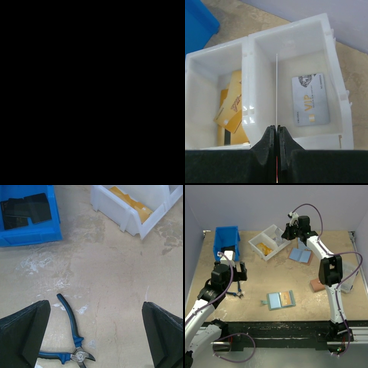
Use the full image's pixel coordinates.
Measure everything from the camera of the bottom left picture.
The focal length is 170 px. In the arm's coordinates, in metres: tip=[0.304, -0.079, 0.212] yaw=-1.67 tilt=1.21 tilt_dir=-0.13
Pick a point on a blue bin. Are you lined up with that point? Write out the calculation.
Blue bin: pixel (20, 236)
Spot straight below the gripper: (91, 325)
Gap right in the picture ≈ -0.149 m
Gap up in the picture ≈ 0.164 m
Picture right, in the arm's axes = (cos(yaw), sin(yaw)) = (cos(-1.67), sin(-1.67)) = (-0.099, -0.995)
Picture up, in the arm's axes = (-sin(yaw), cos(yaw)) = (0.995, -0.099)
Move = gap right × picture right + gap up × picture up = -0.149 × (-0.099, -0.995) + 0.164 × (0.995, -0.099) = (0.178, 0.132) m
New position = tip + move = (0.304, -0.079) + (0.178, 0.132) = (0.482, 0.053) m
Distance to move = √(0.178² + 0.132²) = 0.222 m
Lined up (within 0.02 m)? 0.222 ≥ 0.02, so no
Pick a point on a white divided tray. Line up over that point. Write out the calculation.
White divided tray: pixel (123, 213)
Spot straight below the gripper: (91, 325)
Gap right in the picture ≈ 0.063 m
Gap up in the picture ≈ 0.234 m
Picture right, in the arm's axes = (cos(yaw), sin(yaw)) = (cos(-1.67), sin(-1.67)) = (-0.099, -0.995)
Picture up, in the arm's axes = (-sin(yaw), cos(yaw)) = (0.995, -0.099)
Move = gap right × picture right + gap up × picture up = 0.063 × (-0.099, -0.995) + 0.234 × (0.995, -0.099) = (0.227, -0.086) m
New position = tip + move = (0.304, -0.079) + (0.227, -0.086) = (0.531, -0.165) m
Distance to move = √(0.227² + (-0.086)²) = 0.243 m
Lined up before moving (within 0.02 m)? 0.243 ≥ 0.02, so no
